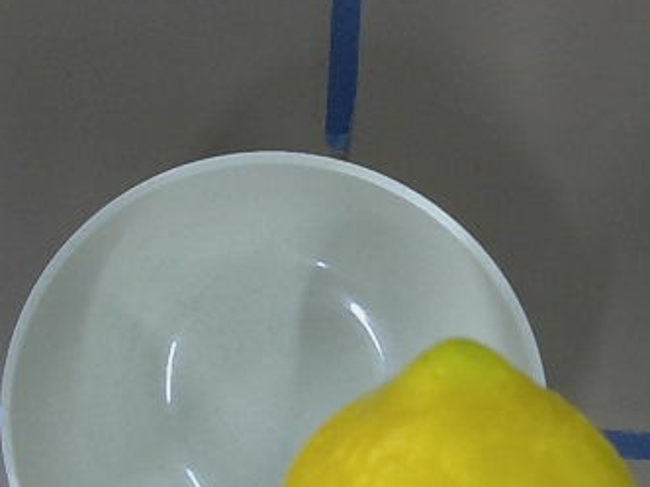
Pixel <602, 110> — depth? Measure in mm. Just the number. 307
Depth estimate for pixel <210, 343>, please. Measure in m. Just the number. 0.318
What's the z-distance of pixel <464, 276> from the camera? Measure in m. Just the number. 0.264
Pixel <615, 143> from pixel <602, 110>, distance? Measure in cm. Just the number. 1.2
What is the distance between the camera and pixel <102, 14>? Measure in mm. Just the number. 318
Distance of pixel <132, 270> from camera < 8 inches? No
